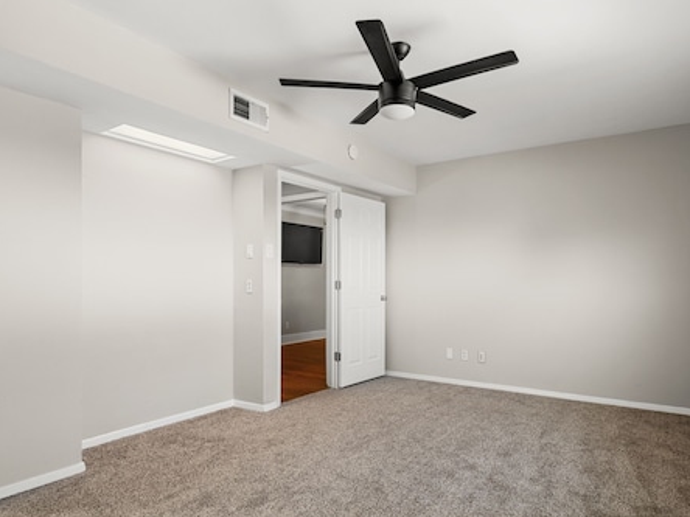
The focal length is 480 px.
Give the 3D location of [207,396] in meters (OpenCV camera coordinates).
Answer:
(-1.18, 1.20, 4.23)

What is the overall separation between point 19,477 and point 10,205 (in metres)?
1.46

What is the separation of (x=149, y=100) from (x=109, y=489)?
2.18 m

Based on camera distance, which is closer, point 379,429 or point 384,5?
point 384,5

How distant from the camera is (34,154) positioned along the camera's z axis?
2.78 meters

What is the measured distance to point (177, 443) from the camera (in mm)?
3439

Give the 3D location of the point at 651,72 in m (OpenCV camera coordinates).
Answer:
(2.01, -1.22, 3.10)

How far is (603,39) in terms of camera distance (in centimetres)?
271

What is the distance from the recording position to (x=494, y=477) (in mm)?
2782

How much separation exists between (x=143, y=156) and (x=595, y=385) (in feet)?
14.5

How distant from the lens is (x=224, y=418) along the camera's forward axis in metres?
4.03

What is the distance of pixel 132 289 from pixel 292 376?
2.51 metres

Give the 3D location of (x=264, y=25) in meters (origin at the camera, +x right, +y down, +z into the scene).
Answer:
(-0.42, -1.25, 2.65)

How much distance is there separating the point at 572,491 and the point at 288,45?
2977mm

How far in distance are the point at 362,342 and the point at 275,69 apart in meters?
3.18

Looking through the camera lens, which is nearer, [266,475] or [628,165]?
[266,475]

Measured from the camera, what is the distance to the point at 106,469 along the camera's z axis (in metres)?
2.97

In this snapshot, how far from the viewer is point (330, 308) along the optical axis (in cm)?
520

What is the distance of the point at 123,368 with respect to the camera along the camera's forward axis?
3.64m

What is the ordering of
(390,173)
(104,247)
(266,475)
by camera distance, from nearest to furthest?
(266,475), (104,247), (390,173)

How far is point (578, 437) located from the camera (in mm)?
3452

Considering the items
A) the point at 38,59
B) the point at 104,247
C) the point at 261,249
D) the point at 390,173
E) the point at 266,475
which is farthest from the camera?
the point at 390,173
